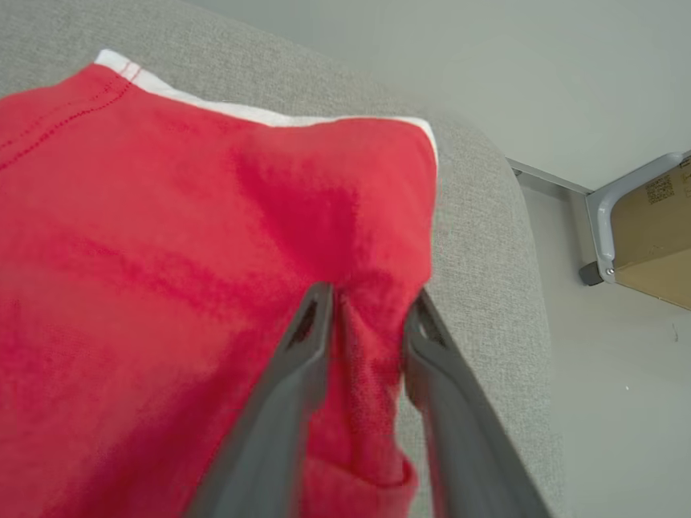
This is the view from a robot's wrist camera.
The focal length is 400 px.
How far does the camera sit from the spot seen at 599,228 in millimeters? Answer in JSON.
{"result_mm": 748}
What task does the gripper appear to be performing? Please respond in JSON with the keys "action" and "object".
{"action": "grasping or manipulating", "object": "red fabric item"}
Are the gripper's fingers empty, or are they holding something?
Holding something
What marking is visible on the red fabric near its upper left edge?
Lines of stitching
